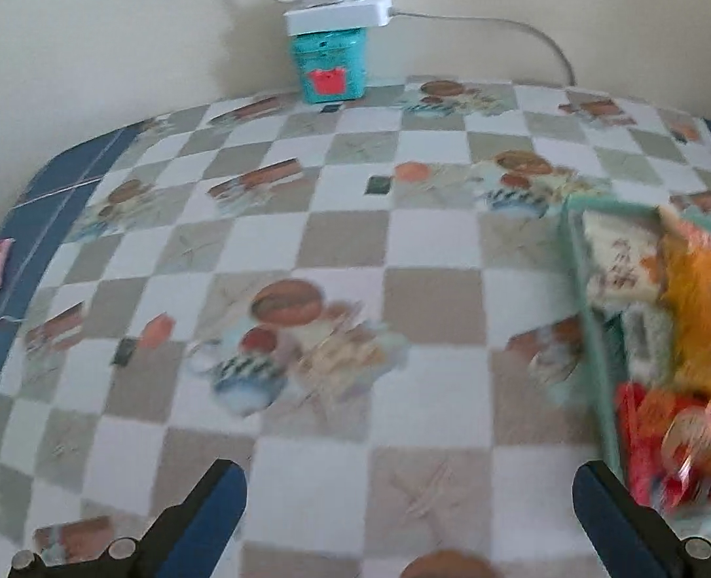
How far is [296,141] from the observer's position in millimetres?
408

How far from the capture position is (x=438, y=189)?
327 millimetres

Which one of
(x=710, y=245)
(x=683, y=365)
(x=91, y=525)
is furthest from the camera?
(x=710, y=245)

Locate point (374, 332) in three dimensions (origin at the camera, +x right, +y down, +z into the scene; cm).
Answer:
(1.2, 2.8, 25.2)

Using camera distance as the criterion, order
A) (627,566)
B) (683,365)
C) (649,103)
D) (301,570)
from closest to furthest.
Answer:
1. (627,566)
2. (683,365)
3. (301,570)
4. (649,103)

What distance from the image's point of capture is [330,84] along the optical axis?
43.9 centimetres

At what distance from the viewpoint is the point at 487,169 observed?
0.338m

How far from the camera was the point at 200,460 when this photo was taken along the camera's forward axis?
0.706 feet

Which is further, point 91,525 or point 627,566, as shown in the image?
point 91,525

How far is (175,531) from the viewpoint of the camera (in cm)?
6.9

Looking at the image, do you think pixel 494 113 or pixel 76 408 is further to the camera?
pixel 494 113

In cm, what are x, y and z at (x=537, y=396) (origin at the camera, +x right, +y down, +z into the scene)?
(10.5, 6.0, 20.9)

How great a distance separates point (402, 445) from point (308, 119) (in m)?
0.377

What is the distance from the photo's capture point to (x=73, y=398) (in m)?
0.257

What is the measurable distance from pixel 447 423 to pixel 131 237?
13.44 inches

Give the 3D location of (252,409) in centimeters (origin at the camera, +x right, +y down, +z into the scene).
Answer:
(-6.4, 7.1, 23.2)

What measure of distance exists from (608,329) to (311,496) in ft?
0.661

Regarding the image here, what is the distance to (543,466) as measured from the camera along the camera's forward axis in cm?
18.4

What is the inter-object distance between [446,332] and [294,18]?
0.394 meters

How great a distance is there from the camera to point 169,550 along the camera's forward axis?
0.206 feet

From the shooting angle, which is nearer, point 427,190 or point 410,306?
point 410,306

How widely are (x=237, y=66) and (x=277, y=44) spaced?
2.64 inches

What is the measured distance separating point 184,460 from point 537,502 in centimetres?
20.7
